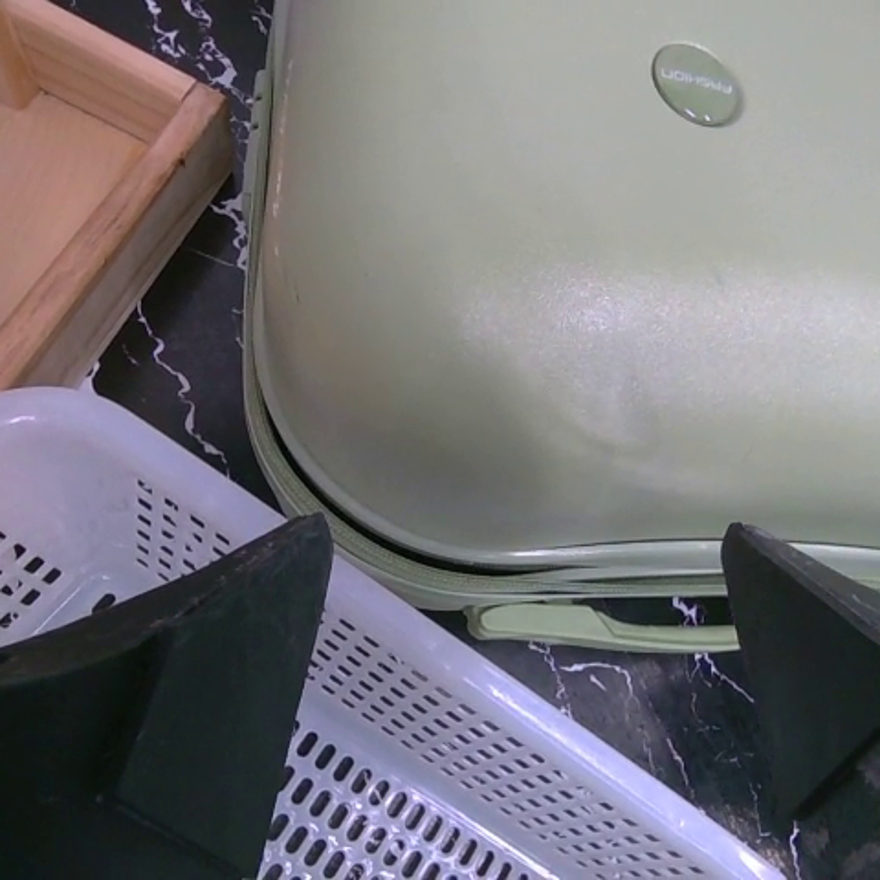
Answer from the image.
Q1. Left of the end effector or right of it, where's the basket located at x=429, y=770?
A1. Left, no doubt.

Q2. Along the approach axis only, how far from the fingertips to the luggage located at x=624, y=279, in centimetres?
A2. About 6.5 cm along the axis.

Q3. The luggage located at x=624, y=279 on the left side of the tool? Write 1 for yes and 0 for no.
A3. 0

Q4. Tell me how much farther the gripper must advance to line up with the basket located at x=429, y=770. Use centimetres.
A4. 1.0 cm from the fingertips.

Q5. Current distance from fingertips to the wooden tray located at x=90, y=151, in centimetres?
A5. It's 34.7 cm.

